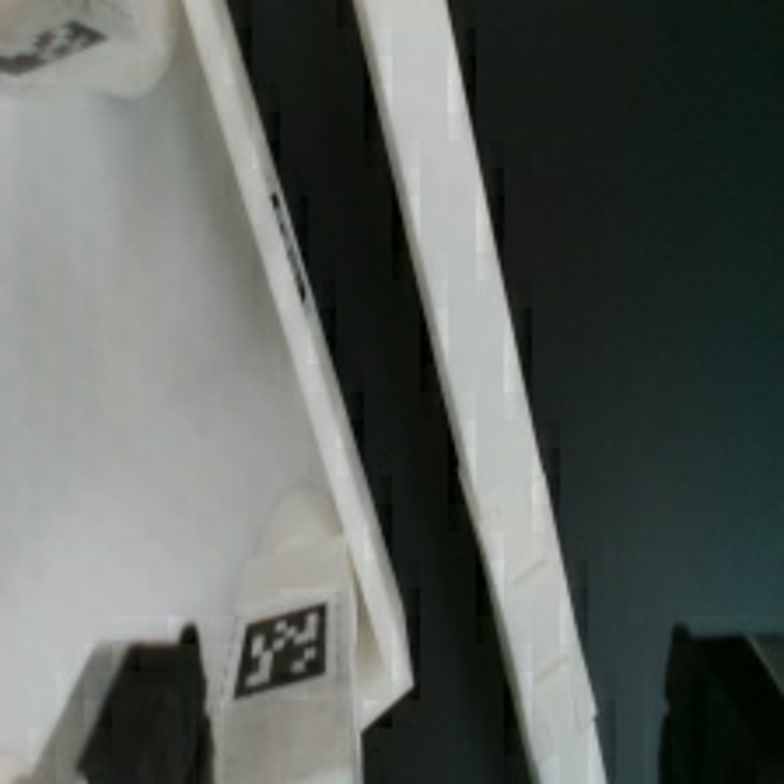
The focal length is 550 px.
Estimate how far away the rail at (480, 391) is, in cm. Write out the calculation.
Physical span ≈ 2.4 cm
Endpoints: (445, 399), (524, 382)
Span in the image = √((524 − 445)² + (399 − 382)²) = 81 px
Depth = focal length × physical span / span in the image = 550 × 2.4 / 81 = 16.3 cm
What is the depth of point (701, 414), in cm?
20.2
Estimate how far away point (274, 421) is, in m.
0.18
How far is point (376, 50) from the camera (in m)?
0.15
